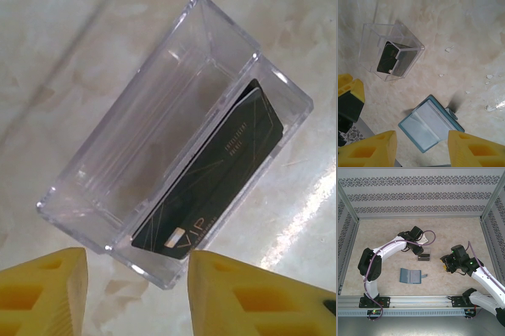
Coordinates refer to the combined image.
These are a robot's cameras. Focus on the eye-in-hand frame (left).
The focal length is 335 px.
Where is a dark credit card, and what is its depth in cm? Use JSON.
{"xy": [213, 179], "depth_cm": 15.3}
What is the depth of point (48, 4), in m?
0.18
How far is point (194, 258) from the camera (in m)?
0.09
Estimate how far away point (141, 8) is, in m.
0.18
